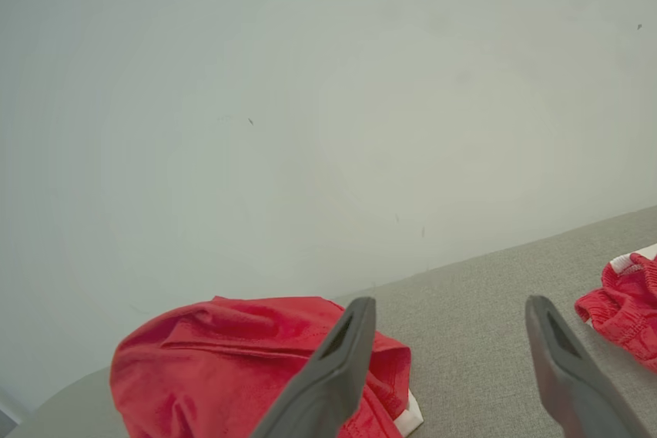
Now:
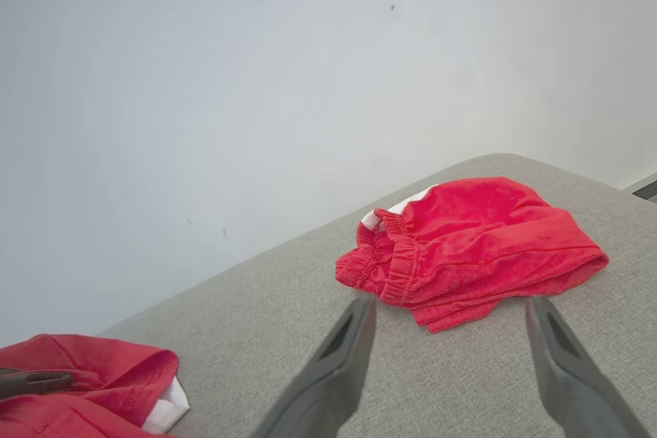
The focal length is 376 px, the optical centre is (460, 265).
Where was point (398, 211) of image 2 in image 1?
[651, 258]
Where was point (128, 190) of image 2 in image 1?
[358, 182]
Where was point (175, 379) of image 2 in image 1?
[409, 383]
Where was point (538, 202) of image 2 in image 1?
out of view
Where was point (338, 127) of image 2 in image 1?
[551, 146]
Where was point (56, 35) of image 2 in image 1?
[332, 41]
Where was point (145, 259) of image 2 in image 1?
[357, 244]
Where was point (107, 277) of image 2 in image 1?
[324, 254]
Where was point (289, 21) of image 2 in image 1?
[531, 38]
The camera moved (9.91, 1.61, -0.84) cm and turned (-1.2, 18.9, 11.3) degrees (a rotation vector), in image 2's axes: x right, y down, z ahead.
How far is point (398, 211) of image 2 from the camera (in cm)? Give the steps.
Match in image 1: (651, 258)
Lens distortion: small
With the camera's turn undone = (651, 258) rotated by (1.2, -18.9, -11.3) degrees = (509, 229)
Parallax in x = 509 - 398 = 111 px
Pixels from centre = 509 - 460 = 49 px
Depth = (focal length * move right - pixels from centre * move ahead) / parallax = (376 * 9.91 - 49 * (-0.84)) / 111 = (3726.16 - (-41.16)) / 111 = 3767.32 / 111 = 33.9 cm
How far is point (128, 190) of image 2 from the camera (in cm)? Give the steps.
Match in image 1: (358, 182)
Lens distortion: too large to triangulate
Depth by eye ~ 50.0 cm
